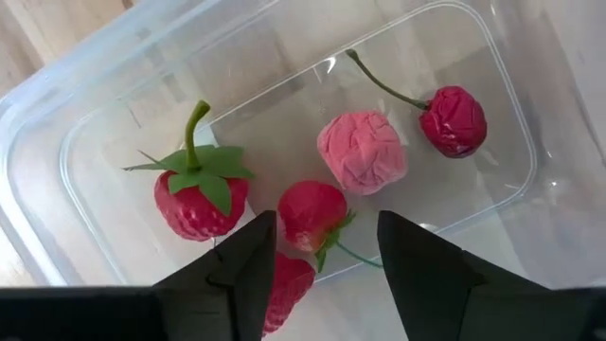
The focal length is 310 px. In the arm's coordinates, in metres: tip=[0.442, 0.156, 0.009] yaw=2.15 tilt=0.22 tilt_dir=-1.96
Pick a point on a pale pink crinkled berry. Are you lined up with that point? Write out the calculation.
Pale pink crinkled berry: pixel (361, 151)
Where the gripper would land: (333, 225)
Error right in the picture ≈ 0.009 m
Error up in the picture ≈ 0.027 m
Picture right, in the arm's axes = (cos(yaw), sin(yaw)) = (cos(2.15), sin(2.15)) = (-0.547, 0.837)
Picture up, in the arm's axes = (-sin(yaw), cos(yaw)) = (-0.837, -0.547)
Move = error right · picture right + error up · picture up = 0.009 · (-0.547, 0.837) + 0.027 · (-0.837, -0.547) = (-0.028, -0.007) m
New position = tip + move = (0.442, 0.156) + (-0.028, -0.007) = (0.414, 0.149) m
Length of the move = √((-0.028)² + (-0.007)²) = 0.029 m
Lined up (within 0.02 m)? 0.029 ≥ 0.02, so no
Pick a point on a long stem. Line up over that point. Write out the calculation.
Long stem: pixel (384, 85)
Where the gripper would land: (333, 225)
Error right in the picture ≈ 0.019 m
Error up in the picture ≈ 0.051 m
Picture right, in the arm's axes = (cos(yaw), sin(yaw)) = (cos(2.15), sin(2.15)) = (-0.547, 0.837)
Picture up, in the arm's axes = (-sin(yaw), cos(yaw)) = (-0.837, -0.547)
Move = error right · picture right + error up · picture up = 0.019 · (-0.547, 0.837) + 0.051 · (-0.837, -0.547) = (-0.053, -0.012) m
New position = tip + move = (0.442, 0.156) + (-0.053, -0.012) = (0.389, 0.144) m
Length of the move = √((-0.053)² + (-0.012)²) = 0.054 m
Lined up before the move (within 0.02 m)? 0.054 ≥ 0.02, so no
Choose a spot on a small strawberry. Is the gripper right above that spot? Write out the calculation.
Small strawberry: pixel (312, 213)
Where the gripper would land: (333, 225)
Error right in the picture ≈ -0.006 m
Error up in the picture ≈ 0.005 m
Picture right, in the arm's axes = (cos(yaw), sin(yaw)) = (cos(2.15), sin(2.15)) = (-0.547, 0.837)
Picture up, in the arm's axes = (-sin(yaw), cos(yaw)) = (-0.837, -0.547)
Move = error right · picture right + error up · picture up = -0.006 · (-0.547, 0.837) + 0.005 · (-0.837, -0.547) = (-0.001, -0.008) m
New position = tip + move = (0.442, 0.156) + (-0.001, -0.008) = (0.441, 0.148) m
Length of the move = √((-0.001)² + (-0.008)²) = 0.008 m
Lined up (within 0.02 m)? 0.008 < 0.02, so yes
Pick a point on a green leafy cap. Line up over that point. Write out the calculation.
Green leafy cap: pixel (217, 192)
Where the gripper would land: (333, 225)
Error right in the picture ≈ -0.037 m
Error up in the picture ≈ 0.015 m
Picture right, in the arm's axes = (cos(yaw), sin(yaw)) = (cos(2.15), sin(2.15)) = (-0.547, 0.837)
Picture up, in the arm's axes = (-sin(yaw), cos(yaw)) = (-0.837, -0.547)
Move = error right · picture right + error up · picture up = -0.037 · (-0.547, 0.837) + 0.015 · (-0.837, -0.547) = (0.008, -0.039) m
New position = tip + move = (0.442, 0.156) + (0.008, -0.039) = (0.450, 0.117) m
Length of the move = √(0.008² + (-0.039)²) = 0.040 m
Lined up before the move (within 0.02 m)? 0.040 ≥ 0.02, so no
